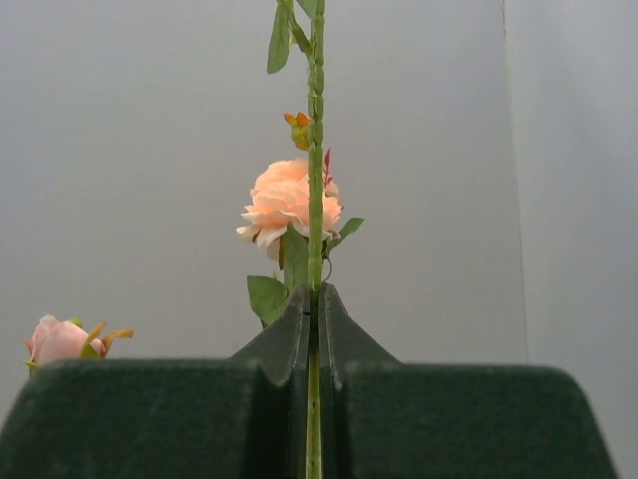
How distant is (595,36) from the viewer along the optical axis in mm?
433

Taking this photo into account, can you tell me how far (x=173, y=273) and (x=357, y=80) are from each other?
0.41 m

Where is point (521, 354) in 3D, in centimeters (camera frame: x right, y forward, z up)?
(33.0, 63.3, -18.0)

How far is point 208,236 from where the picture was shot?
1.956 ft

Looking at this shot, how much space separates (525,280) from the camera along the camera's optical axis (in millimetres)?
605

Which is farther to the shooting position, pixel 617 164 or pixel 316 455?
pixel 617 164

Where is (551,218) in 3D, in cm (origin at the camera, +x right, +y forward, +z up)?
(31.8, 53.1, 3.5)

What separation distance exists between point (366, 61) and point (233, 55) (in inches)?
7.99

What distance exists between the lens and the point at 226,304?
0.60 metres

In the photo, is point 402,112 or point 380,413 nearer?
point 380,413

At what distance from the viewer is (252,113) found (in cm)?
59.5

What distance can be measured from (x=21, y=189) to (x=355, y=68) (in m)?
0.53

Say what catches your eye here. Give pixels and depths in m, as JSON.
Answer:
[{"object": "thin green stem", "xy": [316, 150], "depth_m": 0.140}]

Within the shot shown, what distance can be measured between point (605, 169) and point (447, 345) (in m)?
0.33

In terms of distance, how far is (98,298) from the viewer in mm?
588

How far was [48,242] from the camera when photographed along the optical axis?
578 millimetres

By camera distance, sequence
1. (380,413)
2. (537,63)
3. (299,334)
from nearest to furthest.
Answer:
(380,413)
(299,334)
(537,63)

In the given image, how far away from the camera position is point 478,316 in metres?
0.62
